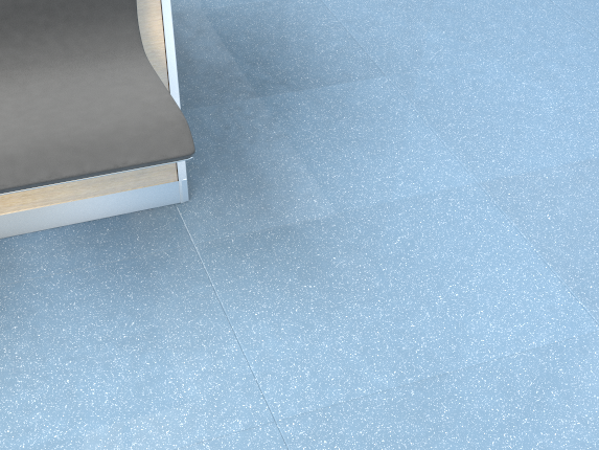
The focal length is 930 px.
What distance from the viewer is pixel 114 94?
1781mm

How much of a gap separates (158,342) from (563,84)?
148 centimetres

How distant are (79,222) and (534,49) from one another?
1.51m

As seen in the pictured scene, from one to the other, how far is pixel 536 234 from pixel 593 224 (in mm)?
152

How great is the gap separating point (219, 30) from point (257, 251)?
941 mm

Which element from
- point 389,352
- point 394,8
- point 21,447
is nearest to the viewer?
point 21,447

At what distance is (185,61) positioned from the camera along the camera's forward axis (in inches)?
103

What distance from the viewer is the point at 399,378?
1852mm

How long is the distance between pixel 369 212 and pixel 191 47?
821 mm

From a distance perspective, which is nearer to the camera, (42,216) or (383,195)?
(42,216)

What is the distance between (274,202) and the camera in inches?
86.4

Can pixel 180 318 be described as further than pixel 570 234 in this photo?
No

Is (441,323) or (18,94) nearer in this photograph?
(18,94)

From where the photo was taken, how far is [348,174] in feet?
7.55

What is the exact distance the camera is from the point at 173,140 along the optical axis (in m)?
1.69

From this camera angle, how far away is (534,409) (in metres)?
1.83

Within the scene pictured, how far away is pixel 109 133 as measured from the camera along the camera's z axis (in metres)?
1.67

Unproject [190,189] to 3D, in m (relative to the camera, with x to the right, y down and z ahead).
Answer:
(-0.26, -0.08, 2.20)

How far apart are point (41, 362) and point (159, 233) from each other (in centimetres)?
43

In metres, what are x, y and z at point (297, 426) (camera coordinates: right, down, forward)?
(-0.01, 0.37, 1.74)

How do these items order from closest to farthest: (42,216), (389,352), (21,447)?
(21,447)
(389,352)
(42,216)

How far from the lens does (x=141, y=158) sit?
166cm

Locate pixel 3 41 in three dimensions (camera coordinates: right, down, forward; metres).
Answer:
(-0.60, -0.37, 1.83)
